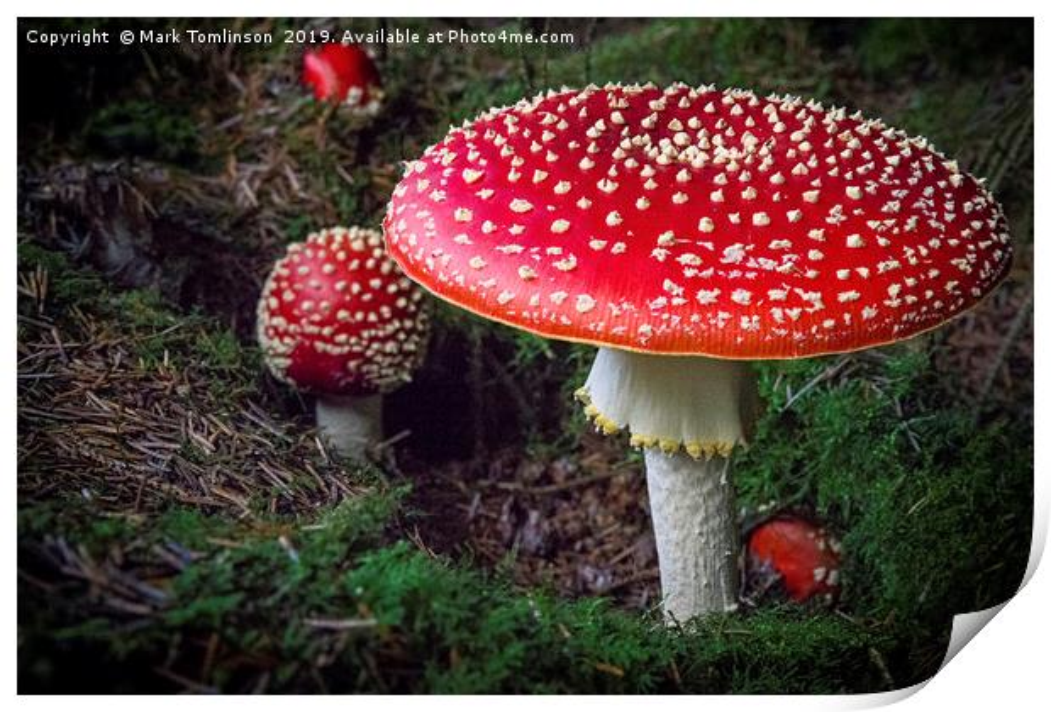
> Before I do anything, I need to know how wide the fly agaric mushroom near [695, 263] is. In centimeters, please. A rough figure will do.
approx. 14 centimeters
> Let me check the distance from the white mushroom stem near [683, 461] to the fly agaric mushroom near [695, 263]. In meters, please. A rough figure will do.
approx. 0.09 meters
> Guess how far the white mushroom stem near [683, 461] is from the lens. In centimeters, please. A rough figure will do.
approx. 44 centimeters
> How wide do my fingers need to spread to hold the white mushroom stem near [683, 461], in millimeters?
approx. 26 millimeters
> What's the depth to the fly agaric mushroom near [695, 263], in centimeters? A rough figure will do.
approx. 37 centimeters
